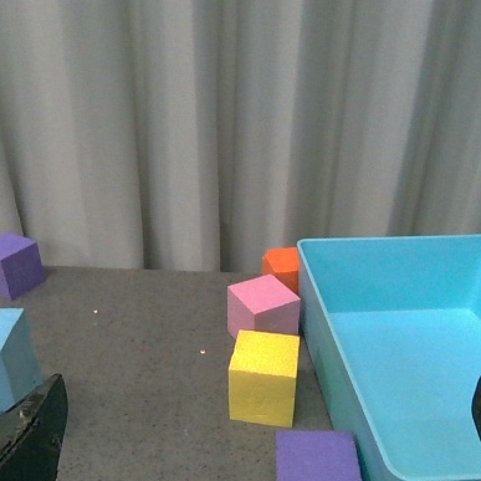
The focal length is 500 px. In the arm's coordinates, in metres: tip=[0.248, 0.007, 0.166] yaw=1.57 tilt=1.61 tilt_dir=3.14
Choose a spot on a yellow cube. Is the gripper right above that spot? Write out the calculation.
Yellow cube: pixel (264, 363)
Where the gripper would land: below the picture
Error right in the picture: about 0.025 m
Error up in the picture: about 0.275 m
Picture right, in the arm's axes = (cos(yaw), sin(yaw)) = (cos(1.57), sin(1.57)) = (0.001, 1.000)
Picture up, in the arm's axes = (-sin(yaw), cos(yaw)) = (-1.000, 0.001)
Move = error right * picture right + error up * picture up = 0.025 * (0.001, 1.000) + 0.275 * (-1.000, 0.001) = (-0.275, 0.025) m
New position = tip + move = (0.248, 0.007) + (-0.275, 0.025) = (-0.027, 0.032) m
Length of the move = sqrt((-0.275)^2 + 0.025^2) = 0.276 m
Lined up (within 0.02 m)? 0.276 >= 0.02, so no
